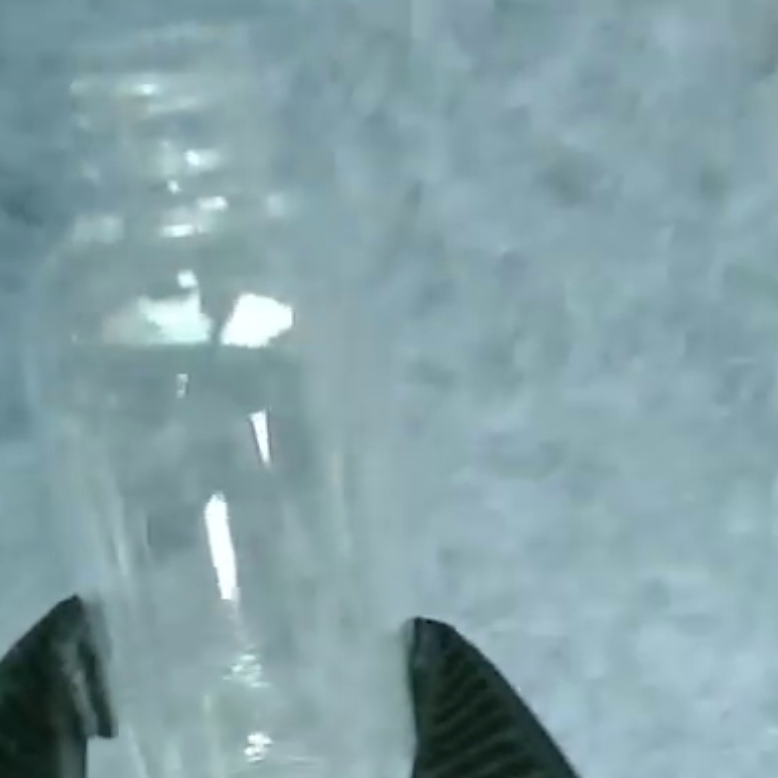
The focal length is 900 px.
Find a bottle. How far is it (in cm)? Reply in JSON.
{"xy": [189, 344], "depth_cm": 13.3}
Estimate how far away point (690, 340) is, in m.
0.139
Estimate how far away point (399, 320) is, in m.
0.139
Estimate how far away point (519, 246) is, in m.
0.134
